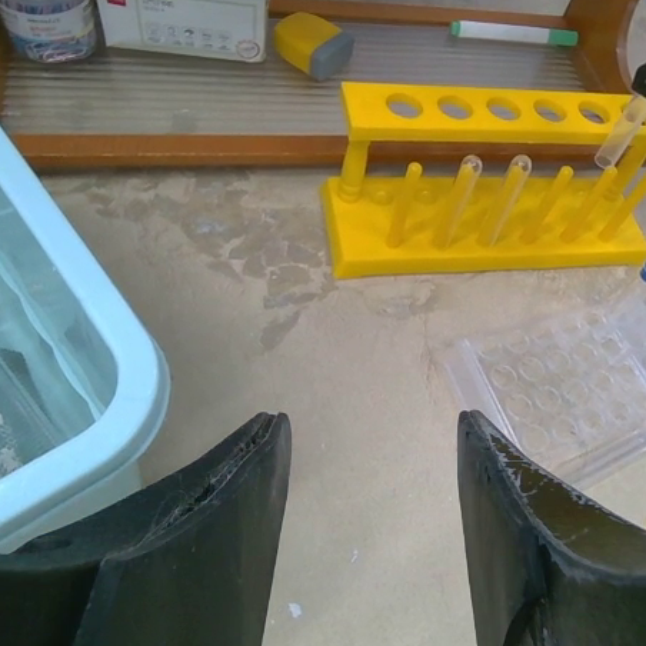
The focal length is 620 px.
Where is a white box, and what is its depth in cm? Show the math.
Pixel: (195, 15)
Opposite edges: (100, 17), (266, 17)
Size in the image = 266 - 100 = 166 px
True size ~ 11.1 cm
Distance = focal length * true size / size in the image = 620 * 11.1 / 166 = 41.5 cm
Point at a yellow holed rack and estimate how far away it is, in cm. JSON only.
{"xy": [413, 223], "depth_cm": 41.2}
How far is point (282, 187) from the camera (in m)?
0.424
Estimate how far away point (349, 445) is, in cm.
33.5
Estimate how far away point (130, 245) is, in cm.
37.4
